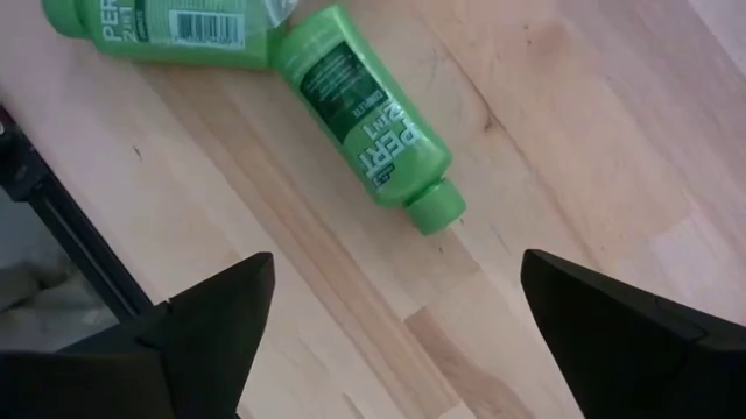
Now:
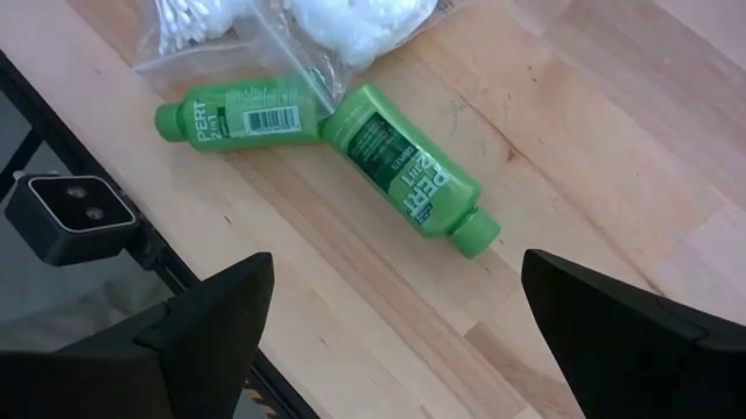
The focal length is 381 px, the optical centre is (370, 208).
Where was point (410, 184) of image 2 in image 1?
[373, 137]
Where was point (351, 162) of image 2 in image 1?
[303, 100]
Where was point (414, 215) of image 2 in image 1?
[370, 176]
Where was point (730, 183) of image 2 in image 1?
[703, 189]
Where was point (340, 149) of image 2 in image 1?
[293, 82]
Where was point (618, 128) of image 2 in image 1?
[606, 113]
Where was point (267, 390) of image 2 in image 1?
hidden
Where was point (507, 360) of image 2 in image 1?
[448, 351]
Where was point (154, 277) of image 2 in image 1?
[31, 214]
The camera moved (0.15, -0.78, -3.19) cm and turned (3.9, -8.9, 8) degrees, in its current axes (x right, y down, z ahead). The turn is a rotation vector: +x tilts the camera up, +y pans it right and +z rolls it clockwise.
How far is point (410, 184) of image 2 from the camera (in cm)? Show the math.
Same point in image 1: (373, 137)
Lens distortion: small
Corrected for the turn = (373, 137) rotated by (-3.9, 8.9, -8) degrees = (424, 159)
Parallax in y = 159 - 184 = -25 px
Pixels from centre = 159 - 208 = -49 px
Depth = (focal length · move down - pixels from centre · move ahead) / parallax = (381 · (-0.78) - (-49) · (-3.19)) / (-25) = (-297.18 - 156.31) / (-25) = -453.49 / (-25) = 18.1 cm
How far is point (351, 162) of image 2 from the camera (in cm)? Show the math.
Same point in image 1: (303, 100)
Lens distortion: small
Corrected for the turn = (303, 100) rotated by (-3.9, 8.9, -8) degrees = (351, 135)
Parallax in y = 135 - 162 = -27 px
Pixels from centre = 135 - 208 = -73 px
Depth = (focal length · move down - pixels from centre · move ahead) / parallax = (381 · (-0.78) - (-73) · (-3.19)) / (-27) = (-297.18 - 232.87) / (-27) = -530.05 / (-27) = 19.6 cm
